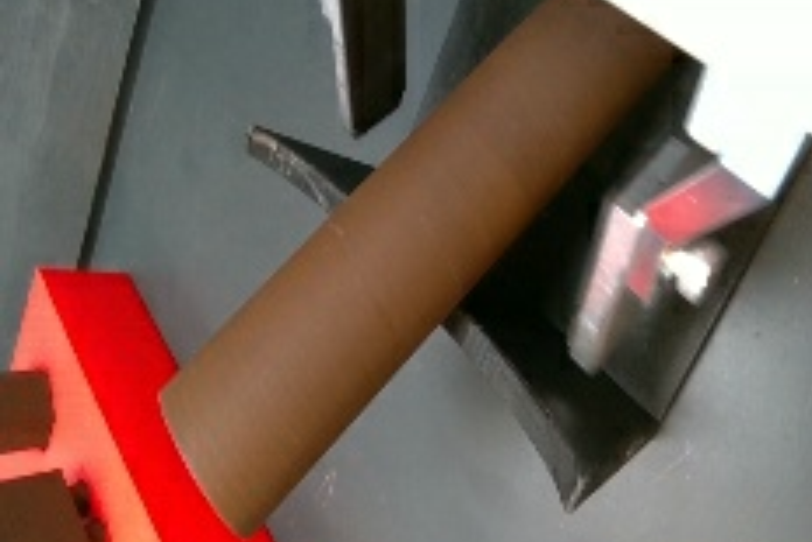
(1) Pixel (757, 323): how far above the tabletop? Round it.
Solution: 0 in.
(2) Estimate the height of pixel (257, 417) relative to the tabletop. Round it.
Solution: 4 in.
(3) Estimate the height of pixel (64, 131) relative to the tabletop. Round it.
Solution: 1 in.
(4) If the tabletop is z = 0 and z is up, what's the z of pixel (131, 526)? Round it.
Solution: 2 in.
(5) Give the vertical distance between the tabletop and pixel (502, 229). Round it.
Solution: 2 in.
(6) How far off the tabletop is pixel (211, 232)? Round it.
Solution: 0 in.
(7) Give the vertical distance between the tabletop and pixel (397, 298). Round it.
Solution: 3 in.
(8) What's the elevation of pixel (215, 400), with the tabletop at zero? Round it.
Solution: 4 in.
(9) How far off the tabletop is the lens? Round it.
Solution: 7 in.
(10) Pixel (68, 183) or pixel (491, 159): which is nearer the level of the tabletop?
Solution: Pixel (68, 183).
